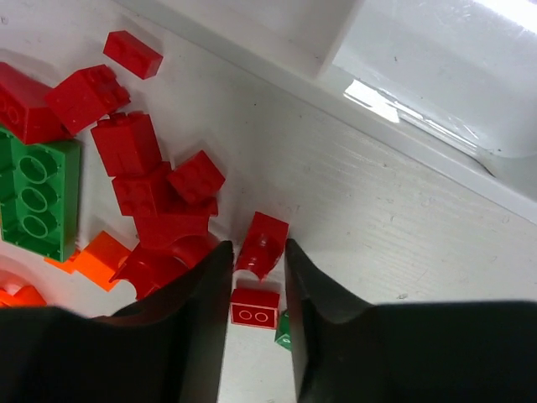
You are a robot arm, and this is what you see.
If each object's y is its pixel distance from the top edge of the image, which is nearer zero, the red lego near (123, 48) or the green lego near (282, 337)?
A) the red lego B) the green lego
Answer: A
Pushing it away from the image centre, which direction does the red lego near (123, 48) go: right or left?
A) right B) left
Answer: B
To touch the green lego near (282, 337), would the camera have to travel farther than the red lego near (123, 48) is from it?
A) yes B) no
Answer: A
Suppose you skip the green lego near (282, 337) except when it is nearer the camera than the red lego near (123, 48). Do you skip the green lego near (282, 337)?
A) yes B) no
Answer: A
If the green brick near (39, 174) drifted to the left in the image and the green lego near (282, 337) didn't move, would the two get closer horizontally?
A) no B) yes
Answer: A
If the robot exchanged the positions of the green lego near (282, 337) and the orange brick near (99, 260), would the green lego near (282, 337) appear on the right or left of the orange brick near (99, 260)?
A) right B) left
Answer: B
